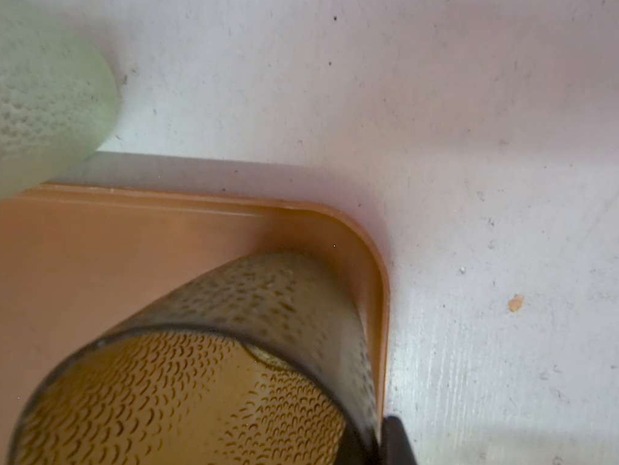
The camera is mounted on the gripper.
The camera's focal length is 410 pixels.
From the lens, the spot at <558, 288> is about 6 inches away.
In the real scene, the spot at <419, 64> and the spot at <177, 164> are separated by 4 inches, point to point.
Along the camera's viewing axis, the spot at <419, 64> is 6 inches out.
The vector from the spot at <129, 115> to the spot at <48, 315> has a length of 4 inches.
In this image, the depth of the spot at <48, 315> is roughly 8 inches.
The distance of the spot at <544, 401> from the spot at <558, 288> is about 2 inches.
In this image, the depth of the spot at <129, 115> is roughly 7 inches.
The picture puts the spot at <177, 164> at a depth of 7 inches.
